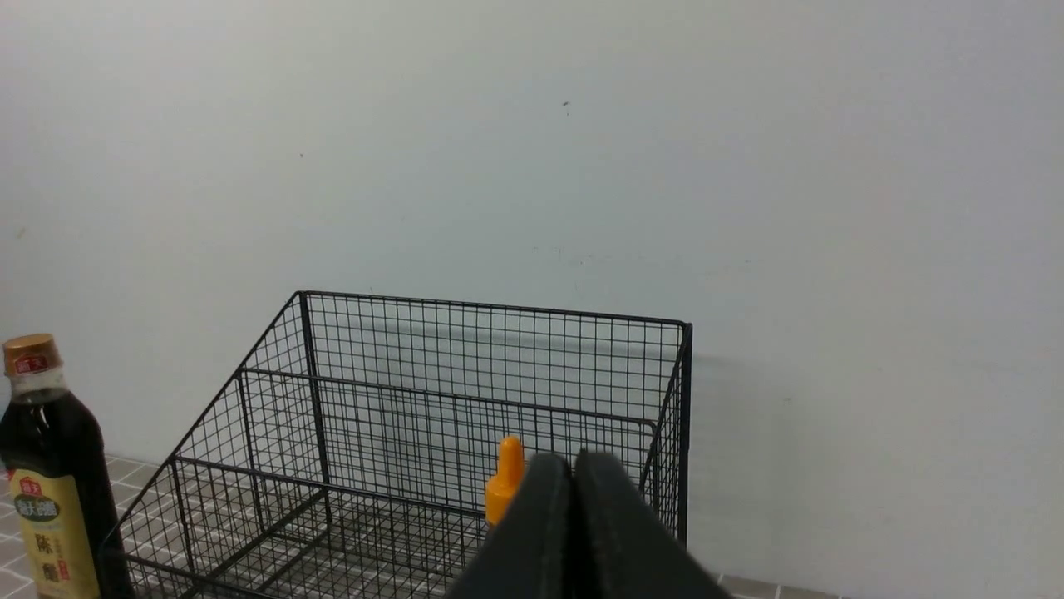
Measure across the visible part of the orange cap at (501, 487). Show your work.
Actual span ≈ 4.9 cm
Edge pixels: (489, 523), (518, 438)
Span in the image = √((518 - 489)² + (523 - 438)²) = 90 px
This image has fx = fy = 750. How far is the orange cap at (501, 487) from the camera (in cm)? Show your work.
Depth = focal length × actual span / span in the image = 750 × 4.9 / 90 = 40.8 cm
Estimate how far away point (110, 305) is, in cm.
89.8
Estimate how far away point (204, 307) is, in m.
0.841
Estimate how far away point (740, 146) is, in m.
0.577
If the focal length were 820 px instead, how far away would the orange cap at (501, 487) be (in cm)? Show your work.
Depth = focal length × actual span / span in the image = 820 × 4.9 / 90 = 44.6 cm
